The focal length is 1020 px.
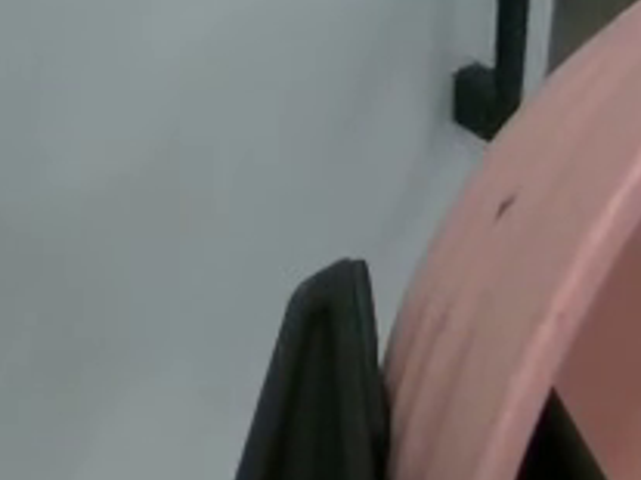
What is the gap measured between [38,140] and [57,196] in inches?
0.77

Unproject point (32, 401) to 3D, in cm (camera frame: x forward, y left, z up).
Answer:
(33.4, 9.6, -5.4)

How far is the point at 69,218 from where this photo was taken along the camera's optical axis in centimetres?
30.6

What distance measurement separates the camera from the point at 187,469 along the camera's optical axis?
397mm

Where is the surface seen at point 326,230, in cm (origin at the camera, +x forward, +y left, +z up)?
(37.5, -0.2, 0.3)

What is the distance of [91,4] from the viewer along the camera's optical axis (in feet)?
0.91

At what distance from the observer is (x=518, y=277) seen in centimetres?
8.0

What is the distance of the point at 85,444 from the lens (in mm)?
358

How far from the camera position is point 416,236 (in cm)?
40.7

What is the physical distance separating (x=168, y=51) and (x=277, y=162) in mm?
61

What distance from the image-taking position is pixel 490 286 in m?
0.08

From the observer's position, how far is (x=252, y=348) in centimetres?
38.3

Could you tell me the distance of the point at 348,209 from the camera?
0.38 m

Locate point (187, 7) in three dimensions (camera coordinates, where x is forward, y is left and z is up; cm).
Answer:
(29.5, 3.8, 6.5)

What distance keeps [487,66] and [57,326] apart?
179mm

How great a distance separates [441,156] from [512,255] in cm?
31.1

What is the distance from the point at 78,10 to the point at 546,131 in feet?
0.68
